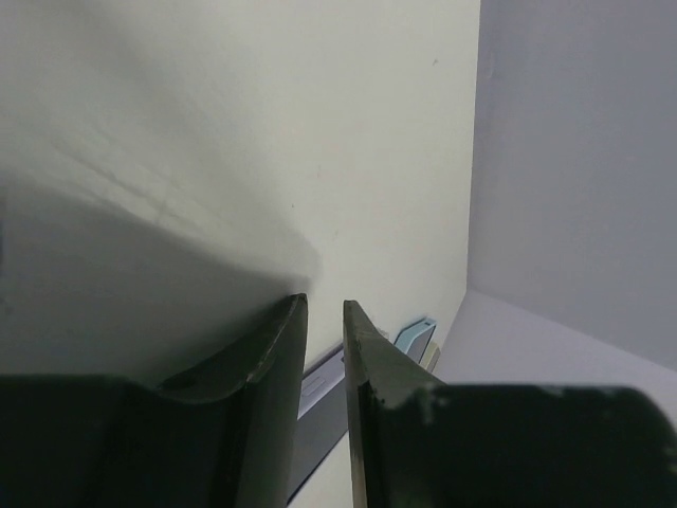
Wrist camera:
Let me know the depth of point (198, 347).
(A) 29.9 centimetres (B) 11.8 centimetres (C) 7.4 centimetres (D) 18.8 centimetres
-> (B) 11.8 centimetres
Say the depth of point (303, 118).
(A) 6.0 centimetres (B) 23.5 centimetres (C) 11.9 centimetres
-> (C) 11.9 centimetres
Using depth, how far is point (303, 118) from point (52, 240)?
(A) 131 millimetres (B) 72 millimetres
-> (B) 72 millimetres
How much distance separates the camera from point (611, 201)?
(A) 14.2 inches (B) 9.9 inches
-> (A) 14.2 inches
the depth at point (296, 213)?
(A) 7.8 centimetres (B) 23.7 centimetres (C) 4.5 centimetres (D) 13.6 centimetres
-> (D) 13.6 centimetres
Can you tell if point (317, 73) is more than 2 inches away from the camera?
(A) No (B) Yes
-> (B) Yes
